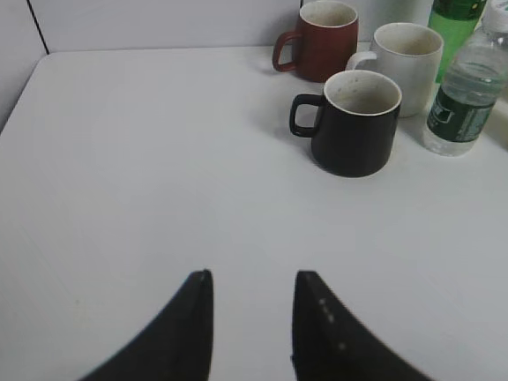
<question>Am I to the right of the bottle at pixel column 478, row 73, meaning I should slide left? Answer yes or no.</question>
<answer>No.</answer>
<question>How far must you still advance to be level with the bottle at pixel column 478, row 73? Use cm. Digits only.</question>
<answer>34.9</answer>
